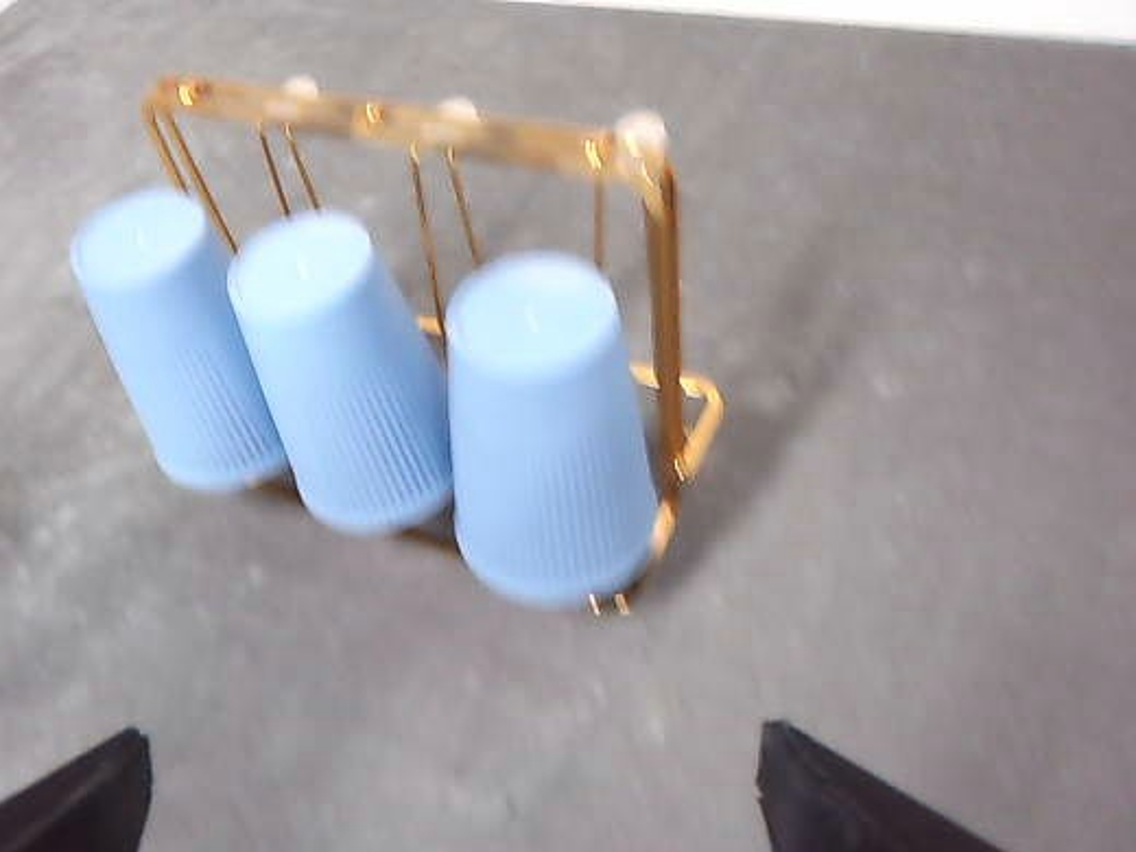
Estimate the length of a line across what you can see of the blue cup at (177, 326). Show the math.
Real size ≈ 13.1 cm
Endpoints: (123, 197), (243, 485)
Apparent size = √((243 - 123)² + (485 - 197)²) = 312 px
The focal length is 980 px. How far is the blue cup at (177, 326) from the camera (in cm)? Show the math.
Distance from the camera = focal length · real size / apparent size = 980 · 13.1 / 312 = 41.1 cm
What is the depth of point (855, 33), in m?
0.61
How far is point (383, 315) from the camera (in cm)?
36.5
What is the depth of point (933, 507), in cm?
41.5
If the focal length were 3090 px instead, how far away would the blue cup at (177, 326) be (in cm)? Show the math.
Distance from the camera = focal length · real size / apparent size = 3090 · 13.1 / 312 = 129.7 cm
